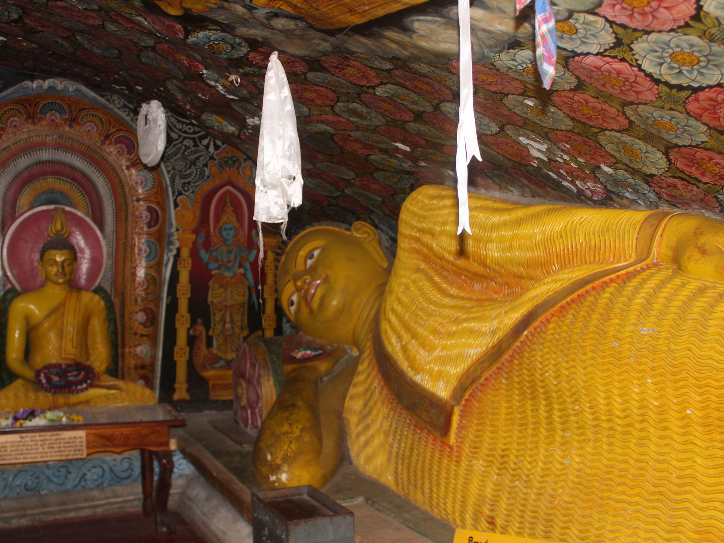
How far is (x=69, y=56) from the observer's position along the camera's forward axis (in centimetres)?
416

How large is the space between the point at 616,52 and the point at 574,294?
0.70 m

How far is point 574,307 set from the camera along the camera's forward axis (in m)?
2.23

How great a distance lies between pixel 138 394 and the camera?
4702 mm

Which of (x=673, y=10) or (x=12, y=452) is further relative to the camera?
(x=12, y=452)

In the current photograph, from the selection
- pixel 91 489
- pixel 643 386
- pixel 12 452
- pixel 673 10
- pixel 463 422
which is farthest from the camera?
pixel 91 489

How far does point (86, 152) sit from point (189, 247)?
89cm

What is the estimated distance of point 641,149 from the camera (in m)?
2.37

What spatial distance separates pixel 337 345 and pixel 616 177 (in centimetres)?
175

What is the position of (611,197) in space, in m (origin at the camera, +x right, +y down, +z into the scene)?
(0.97, -0.29, 2.90)

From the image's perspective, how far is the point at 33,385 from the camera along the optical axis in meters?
4.56

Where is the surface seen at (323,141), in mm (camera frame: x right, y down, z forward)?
(-203, -686, 3957)

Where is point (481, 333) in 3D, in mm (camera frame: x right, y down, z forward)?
(414, 215, 2589)

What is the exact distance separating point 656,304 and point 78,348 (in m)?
3.77

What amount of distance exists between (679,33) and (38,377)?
4.04m

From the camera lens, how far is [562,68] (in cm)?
212

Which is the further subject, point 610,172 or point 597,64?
point 610,172

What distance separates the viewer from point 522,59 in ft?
7.26

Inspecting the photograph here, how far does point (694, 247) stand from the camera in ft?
6.66

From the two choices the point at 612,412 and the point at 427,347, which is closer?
the point at 612,412

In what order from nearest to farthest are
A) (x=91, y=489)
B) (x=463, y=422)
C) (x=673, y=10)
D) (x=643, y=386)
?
(x=673, y=10) < (x=643, y=386) < (x=463, y=422) < (x=91, y=489)

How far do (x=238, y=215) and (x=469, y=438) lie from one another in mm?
3058

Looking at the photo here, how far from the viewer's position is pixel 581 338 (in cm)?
217
